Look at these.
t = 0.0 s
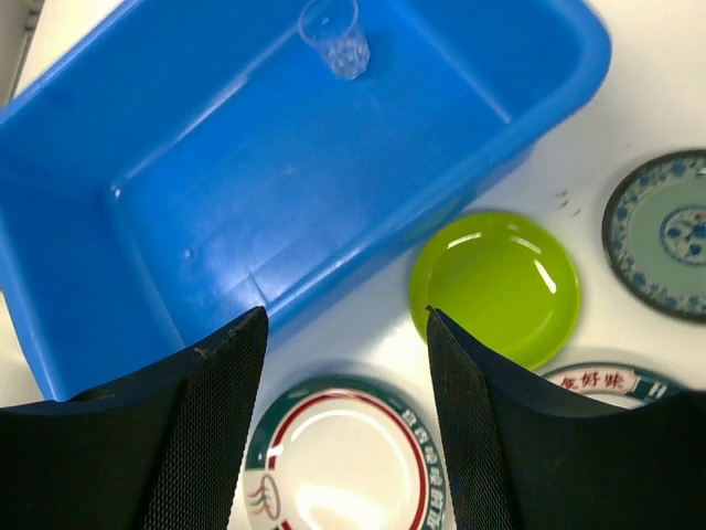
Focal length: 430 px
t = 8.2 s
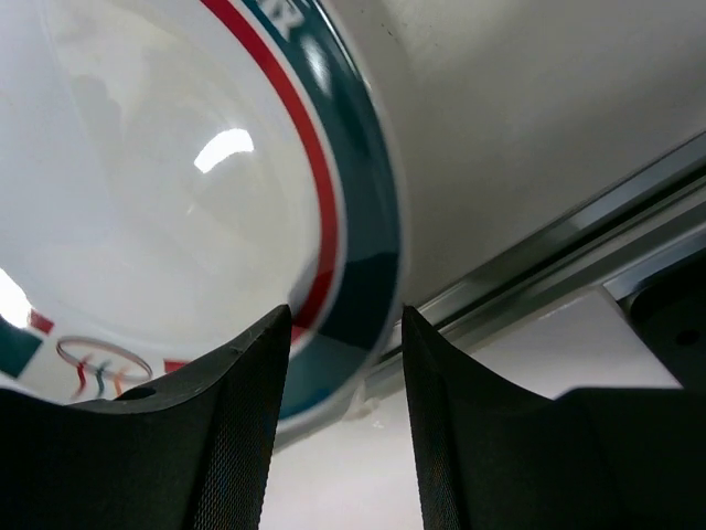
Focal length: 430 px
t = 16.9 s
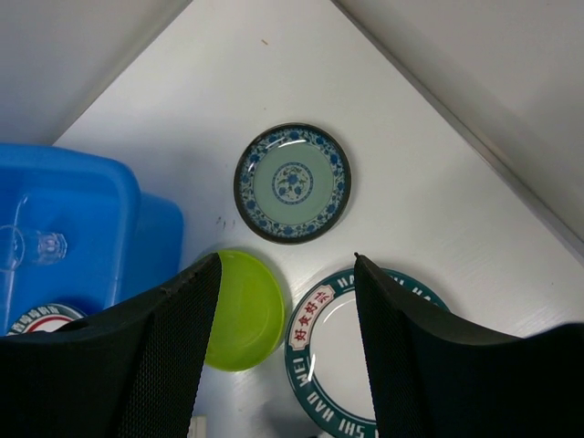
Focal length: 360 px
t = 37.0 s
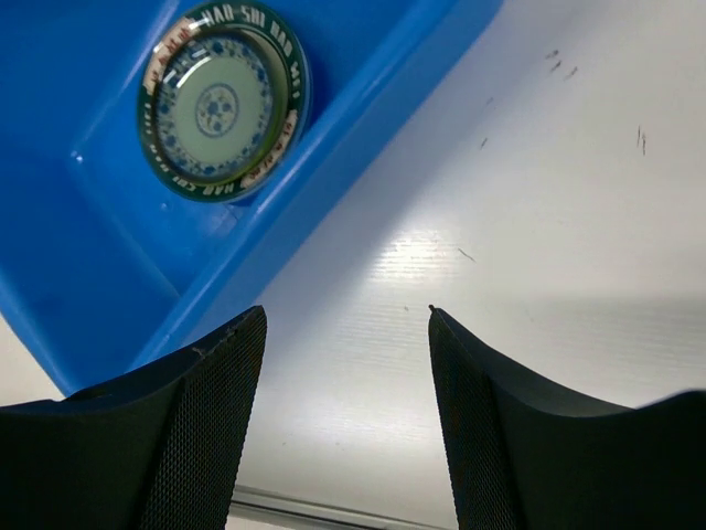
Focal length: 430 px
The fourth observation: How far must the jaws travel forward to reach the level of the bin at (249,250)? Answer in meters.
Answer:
approx. 0.110 meters
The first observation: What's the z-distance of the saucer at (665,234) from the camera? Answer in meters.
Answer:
approx. 0.372 meters
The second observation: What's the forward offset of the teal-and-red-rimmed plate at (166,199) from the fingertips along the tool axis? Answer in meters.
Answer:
approx. 0.021 meters
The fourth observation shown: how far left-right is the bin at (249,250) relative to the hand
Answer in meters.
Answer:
0.070 meters to the left
